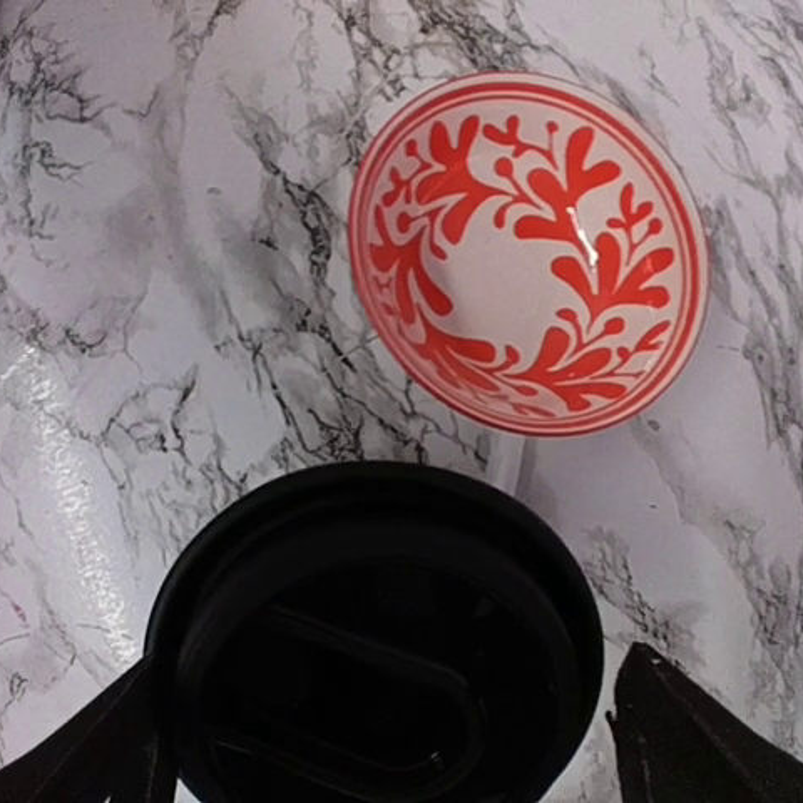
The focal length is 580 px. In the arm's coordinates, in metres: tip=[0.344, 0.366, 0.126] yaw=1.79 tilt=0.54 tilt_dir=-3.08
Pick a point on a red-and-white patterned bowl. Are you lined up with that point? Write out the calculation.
Red-and-white patterned bowl: pixel (529, 243)
Where the gripper would land: (397, 690)
Gap right in the picture ≈ 0.061 m
Gap up in the picture ≈ 0.117 m
Picture right, in the arm's axes = (cos(yaw), sin(yaw)) = (cos(1.79), sin(1.79)) = (-0.217, 0.976)
Picture up, in the arm's axes = (-sin(yaw), cos(yaw)) = (-0.976, -0.217)
Move = gap right · picture right + gap up · picture up = 0.061 · (-0.217, 0.976) + 0.117 · (-0.976, -0.217) = (-0.127, 0.034) m
New position = tip + move = (0.344, 0.366) + (-0.127, 0.034) = (0.217, 0.400) m
Distance to move = √((-0.127)² + 0.034²) = 0.131 m
Lined up (within 0.02 m)? 0.131 ≥ 0.02, so no
